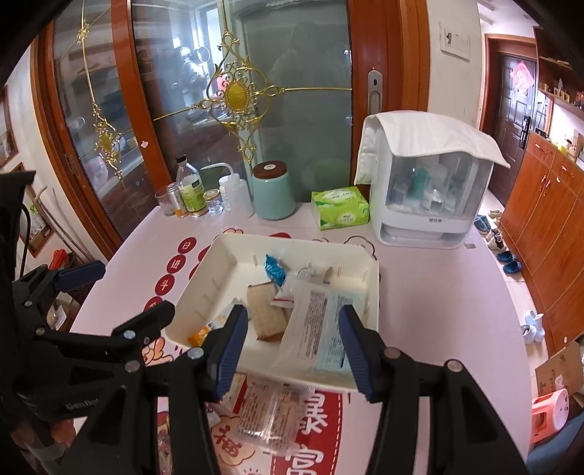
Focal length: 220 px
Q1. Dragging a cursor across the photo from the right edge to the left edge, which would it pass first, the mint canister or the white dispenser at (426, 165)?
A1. the white dispenser

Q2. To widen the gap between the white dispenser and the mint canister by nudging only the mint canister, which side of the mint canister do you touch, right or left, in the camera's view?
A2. right

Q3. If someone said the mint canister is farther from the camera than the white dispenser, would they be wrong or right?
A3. right

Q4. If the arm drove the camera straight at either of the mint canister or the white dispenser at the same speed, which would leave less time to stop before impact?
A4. the white dispenser

